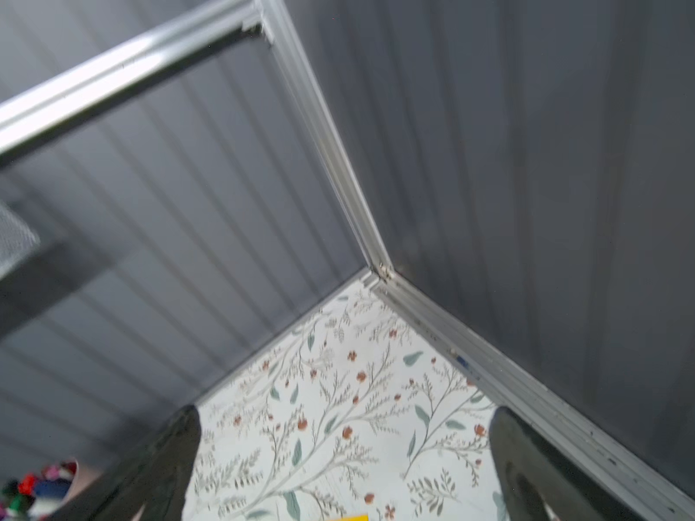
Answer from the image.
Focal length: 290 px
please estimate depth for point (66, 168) ~36.9 cm
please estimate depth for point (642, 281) ~19.0 cm
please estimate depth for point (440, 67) ~23.6 cm
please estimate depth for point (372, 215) ~52.9 cm
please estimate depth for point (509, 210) ~25.7 cm
